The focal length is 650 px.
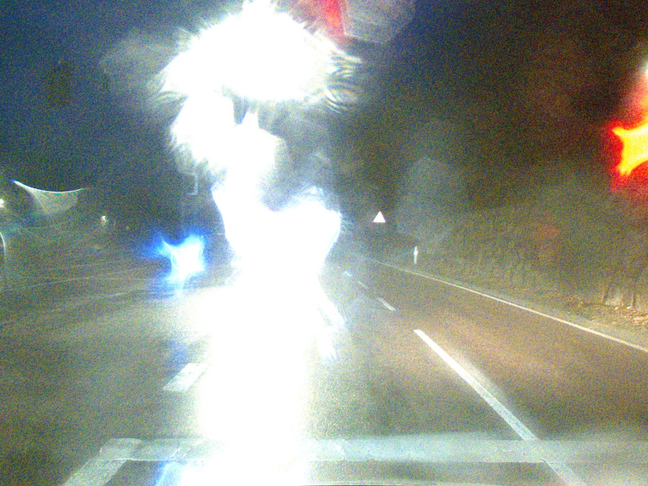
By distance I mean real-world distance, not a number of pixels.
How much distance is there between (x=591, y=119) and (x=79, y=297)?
59.3 feet

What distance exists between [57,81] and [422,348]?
15.9 meters

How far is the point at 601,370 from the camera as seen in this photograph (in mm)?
7763

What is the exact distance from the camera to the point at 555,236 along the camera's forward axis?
16.8 meters

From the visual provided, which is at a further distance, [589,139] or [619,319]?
[589,139]

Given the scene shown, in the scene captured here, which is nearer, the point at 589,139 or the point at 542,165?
the point at 589,139

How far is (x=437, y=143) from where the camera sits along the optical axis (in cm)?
4008

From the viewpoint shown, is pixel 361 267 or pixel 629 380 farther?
pixel 361 267

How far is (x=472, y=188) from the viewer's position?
126ft

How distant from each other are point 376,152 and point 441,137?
24.9 ft

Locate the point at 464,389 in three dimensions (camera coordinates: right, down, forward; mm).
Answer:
(1441, 1438, 6671)

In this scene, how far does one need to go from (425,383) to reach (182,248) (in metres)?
14.4

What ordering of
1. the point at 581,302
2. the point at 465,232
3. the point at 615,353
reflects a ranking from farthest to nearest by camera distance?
the point at 465,232 > the point at 581,302 > the point at 615,353

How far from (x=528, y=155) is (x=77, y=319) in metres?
23.3

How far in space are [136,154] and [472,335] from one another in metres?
13.0

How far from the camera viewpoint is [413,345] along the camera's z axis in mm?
9506

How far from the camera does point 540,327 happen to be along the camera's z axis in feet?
37.1

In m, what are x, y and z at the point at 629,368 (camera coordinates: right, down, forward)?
(3.74, 1.46, 7.86)

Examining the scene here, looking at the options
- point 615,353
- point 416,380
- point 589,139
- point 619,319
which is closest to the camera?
point 416,380

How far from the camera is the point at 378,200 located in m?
46.6

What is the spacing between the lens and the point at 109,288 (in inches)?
777

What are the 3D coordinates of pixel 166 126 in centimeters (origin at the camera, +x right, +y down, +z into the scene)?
(-475, -336, 1998)

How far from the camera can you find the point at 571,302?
14245 mm
